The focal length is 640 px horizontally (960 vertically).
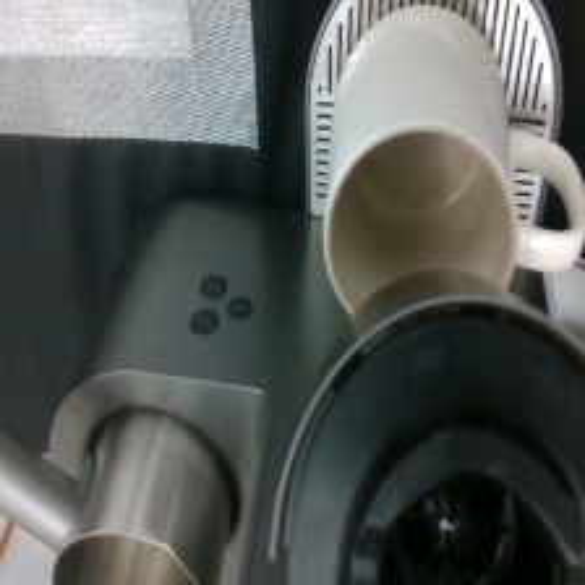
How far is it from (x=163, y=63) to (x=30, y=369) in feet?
0.82

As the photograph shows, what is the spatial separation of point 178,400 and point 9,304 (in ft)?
0.83

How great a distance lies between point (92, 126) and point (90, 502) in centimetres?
19.1

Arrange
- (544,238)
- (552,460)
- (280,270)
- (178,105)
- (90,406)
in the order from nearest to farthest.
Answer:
(552,460) < (544,238) < (90,406) < (280,270) < (178,105)

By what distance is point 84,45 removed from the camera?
428 millimetres

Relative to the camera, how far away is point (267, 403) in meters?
0.34

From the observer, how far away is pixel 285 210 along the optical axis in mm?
439

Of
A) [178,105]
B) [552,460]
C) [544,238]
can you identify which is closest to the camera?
[552,460]

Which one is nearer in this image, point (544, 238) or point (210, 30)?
point (544, 238)

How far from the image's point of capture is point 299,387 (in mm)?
347

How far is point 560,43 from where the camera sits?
1.237ft

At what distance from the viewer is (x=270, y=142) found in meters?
0.43

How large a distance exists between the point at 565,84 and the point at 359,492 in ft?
0.93

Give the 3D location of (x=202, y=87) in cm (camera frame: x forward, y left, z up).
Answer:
(42.7, 6.6, 9.1)

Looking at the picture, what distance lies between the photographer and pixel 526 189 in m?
0.40

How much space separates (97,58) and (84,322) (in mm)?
162

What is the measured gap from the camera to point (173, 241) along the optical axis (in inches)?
16.55

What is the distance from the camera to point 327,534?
0.17 m

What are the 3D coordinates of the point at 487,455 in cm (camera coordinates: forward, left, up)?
(16.7, -4.8, -2.8)

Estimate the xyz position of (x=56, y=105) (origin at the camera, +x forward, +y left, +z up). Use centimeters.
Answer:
(45.1, 17.1, 8.7)

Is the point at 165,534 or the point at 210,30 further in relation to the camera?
the point at 210,30

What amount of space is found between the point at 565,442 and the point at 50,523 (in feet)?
0.90

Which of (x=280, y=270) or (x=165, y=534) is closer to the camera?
(x=165, y=534)
